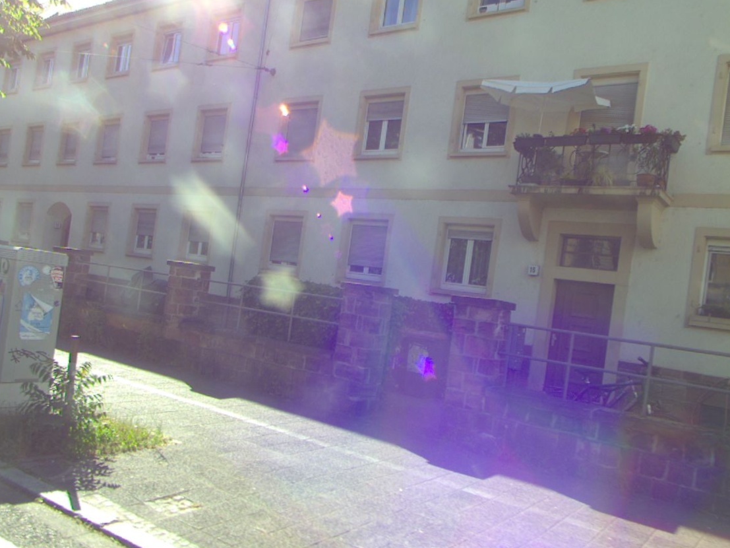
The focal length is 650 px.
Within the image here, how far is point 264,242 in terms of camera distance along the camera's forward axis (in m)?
18.0

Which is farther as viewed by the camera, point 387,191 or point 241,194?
point 241,194

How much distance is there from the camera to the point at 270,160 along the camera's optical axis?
714 inches

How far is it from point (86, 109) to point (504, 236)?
17430 millimetres

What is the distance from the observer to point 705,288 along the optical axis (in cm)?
1166

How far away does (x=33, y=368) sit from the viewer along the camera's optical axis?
6.19 m

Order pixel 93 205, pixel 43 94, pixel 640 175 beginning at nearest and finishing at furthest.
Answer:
pixel 640 175
pixel 93 205
pixel 43 94

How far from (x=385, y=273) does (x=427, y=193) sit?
6.69 feet

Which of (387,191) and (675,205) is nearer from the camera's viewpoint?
(675,205)

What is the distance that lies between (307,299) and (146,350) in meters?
3.07

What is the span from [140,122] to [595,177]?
619 inches

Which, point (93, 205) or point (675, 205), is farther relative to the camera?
point (93, 205)

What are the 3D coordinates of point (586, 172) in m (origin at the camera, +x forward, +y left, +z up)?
(12.15, -4.08, 1.79)

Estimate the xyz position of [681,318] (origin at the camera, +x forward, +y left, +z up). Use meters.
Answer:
(11.69, -5.64, -0.77)

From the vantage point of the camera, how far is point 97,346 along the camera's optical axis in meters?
11.1

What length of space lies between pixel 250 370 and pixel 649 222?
7319mm

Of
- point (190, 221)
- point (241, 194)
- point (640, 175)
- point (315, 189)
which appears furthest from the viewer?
point (190, 221)

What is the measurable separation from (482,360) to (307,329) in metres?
3.10

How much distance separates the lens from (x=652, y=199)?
11408 millimetres

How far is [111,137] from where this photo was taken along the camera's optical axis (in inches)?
914

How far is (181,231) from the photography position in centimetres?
2012

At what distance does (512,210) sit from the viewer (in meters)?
13.8

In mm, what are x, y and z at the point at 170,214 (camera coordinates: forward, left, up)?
(20530, 6161, 1800)
